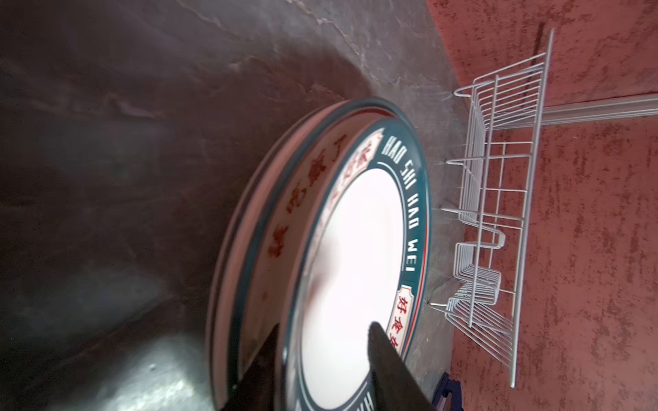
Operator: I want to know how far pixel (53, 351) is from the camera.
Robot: About 67 millimetres
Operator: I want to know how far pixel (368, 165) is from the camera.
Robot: About 138 millimetres
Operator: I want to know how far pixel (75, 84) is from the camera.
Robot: About 66 millimetres
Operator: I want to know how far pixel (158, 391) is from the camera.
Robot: About 89 millimetres
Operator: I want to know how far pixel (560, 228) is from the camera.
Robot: About 556 millimetres
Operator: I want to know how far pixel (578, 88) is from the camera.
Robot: About 470 millimetres
